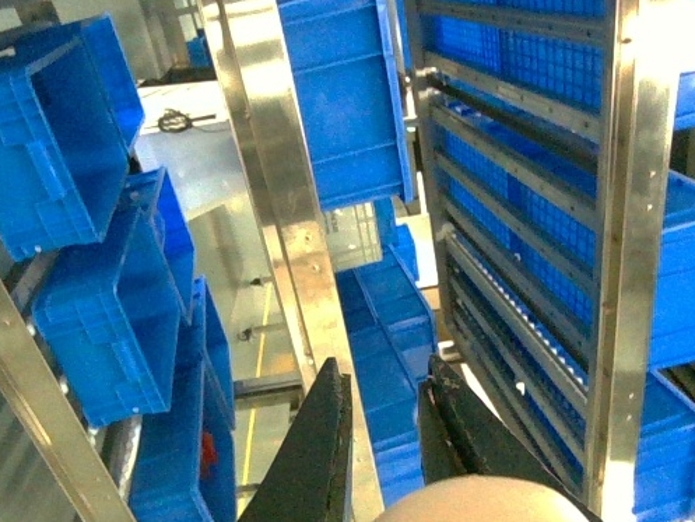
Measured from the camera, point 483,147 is one thousand four hundred ten millimetres away.
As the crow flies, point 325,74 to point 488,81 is six hundred twenty-four millimetres.
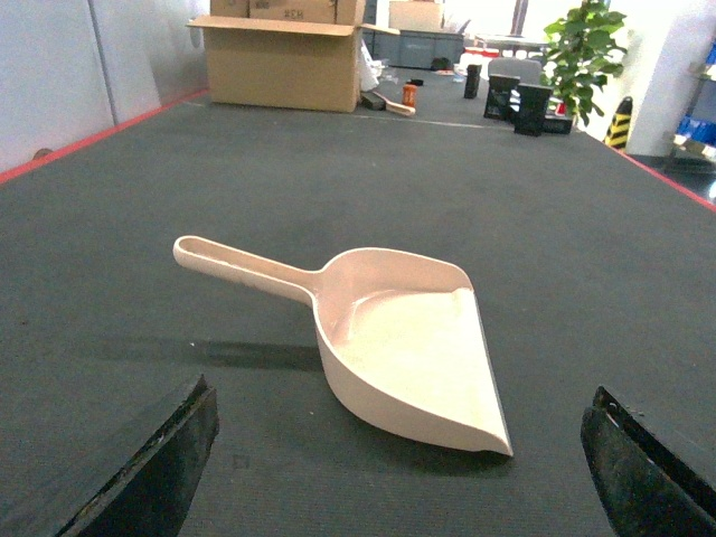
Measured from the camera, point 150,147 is nine hundred seventy-eight millimetres away.
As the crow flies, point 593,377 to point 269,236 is four hundred thirty-seven millimetres.
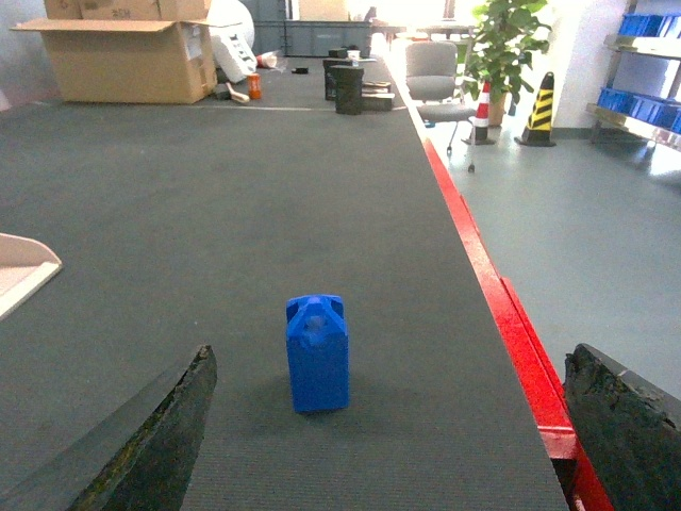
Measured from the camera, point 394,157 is nine hundred fifty-four millimetres away.
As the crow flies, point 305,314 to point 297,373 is forty-eight millimetres.
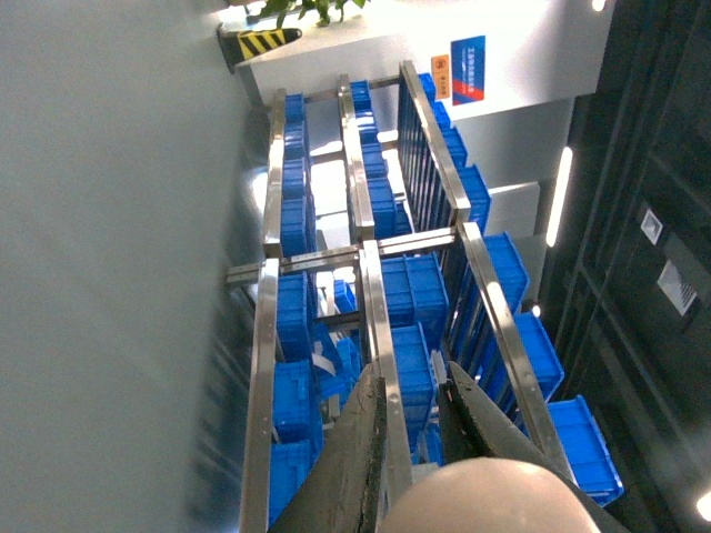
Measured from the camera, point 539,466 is sixty-six millimetres away.
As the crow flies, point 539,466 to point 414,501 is twenty millimetres.
